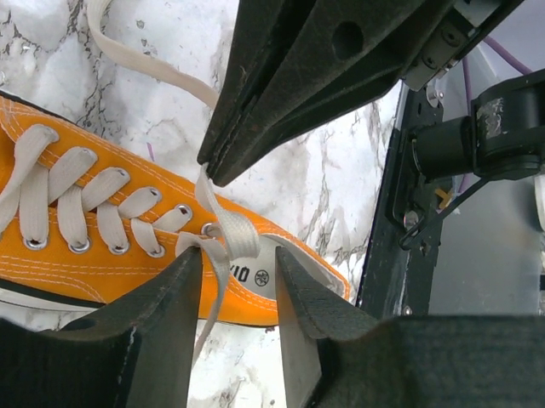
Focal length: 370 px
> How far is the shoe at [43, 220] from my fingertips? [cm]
The fingertips are 8.1cm from the shoe at [43, 220].
